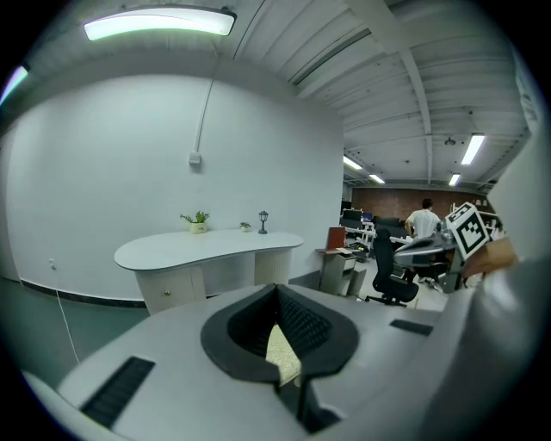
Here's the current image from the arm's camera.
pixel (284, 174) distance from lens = 4.4 ft.
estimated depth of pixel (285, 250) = 3.0 ft.
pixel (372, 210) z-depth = 15.1 ft.
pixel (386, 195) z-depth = 13.8 ft.
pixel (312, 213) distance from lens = 5.4 ft.
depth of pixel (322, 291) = 6.1 ft.
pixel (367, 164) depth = 11.5 ft.
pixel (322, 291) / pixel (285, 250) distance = 4.9 ft.
